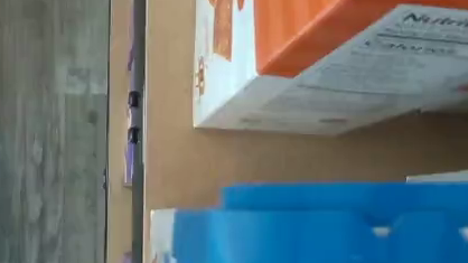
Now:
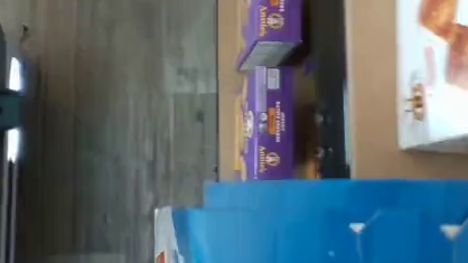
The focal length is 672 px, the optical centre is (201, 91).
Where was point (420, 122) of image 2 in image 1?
[202, 96]
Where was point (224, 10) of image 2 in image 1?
[116, 9]
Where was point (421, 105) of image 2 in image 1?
[202, 79]
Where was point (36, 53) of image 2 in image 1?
out of view
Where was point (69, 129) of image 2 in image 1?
out of view
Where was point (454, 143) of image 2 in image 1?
[228, 117]
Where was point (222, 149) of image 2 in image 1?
[111, 151]
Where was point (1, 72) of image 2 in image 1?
out of view
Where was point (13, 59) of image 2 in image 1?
out of view
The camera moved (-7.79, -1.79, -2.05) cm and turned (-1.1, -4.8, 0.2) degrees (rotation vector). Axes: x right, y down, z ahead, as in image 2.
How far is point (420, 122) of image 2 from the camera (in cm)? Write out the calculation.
Match in image 1: (202, 96)
Lens distortion: small
With the camera's turn undone = (202, 96) rotated by (1.1, 4.8, -0.2) degrees = (258, 83)
Parallax in x = 258 - 420 = -162 px
Pixels from centre = 258 - 201 = 57 px
Depth = (focal length × move right - pixels from centre × move ahead) / parallax = (672 × (-7.79) - 57 × (-2.05)) / (-162) = (-5234.88 - (-116.85)) / (-162) = -5118.03 / (-162) = 31.6 cm
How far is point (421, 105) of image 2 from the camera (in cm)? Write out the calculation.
Match in image 1: (202, 79)
Lens distortion: small
With the camera's turn undone = (202, 79) rotated by (1.1, 4.8, -0.2) degrees = (258, 66)
Parallax in x = 258 - 421 = -163 px
Pixels from centre = 258 - 201 = 57 px
Depth = (focal length × move right - pixels from centre × move ahead) / parallax = (672 × (-7.79) - 57 × (-2.05)) / (-163) = (-5234.88 - (-116.85)) / (-163) = -5118.03 / (-163) = 31.4 cm
